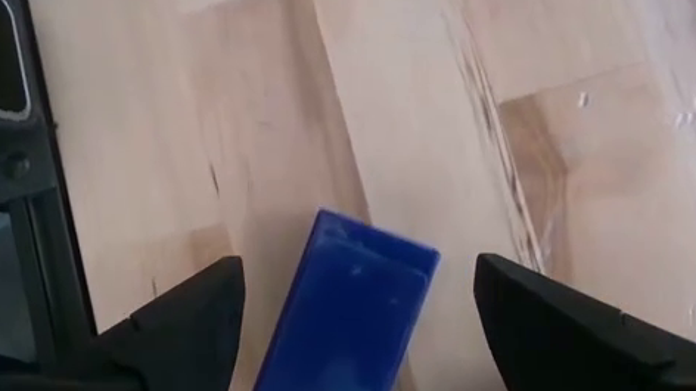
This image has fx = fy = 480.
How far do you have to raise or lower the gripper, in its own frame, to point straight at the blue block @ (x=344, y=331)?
2.4 cm down.
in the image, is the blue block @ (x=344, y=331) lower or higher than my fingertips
Lower.
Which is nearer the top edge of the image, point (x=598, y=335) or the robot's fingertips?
The robot's fingertips.
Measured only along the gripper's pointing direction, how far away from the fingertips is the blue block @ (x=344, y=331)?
1.0 cm.
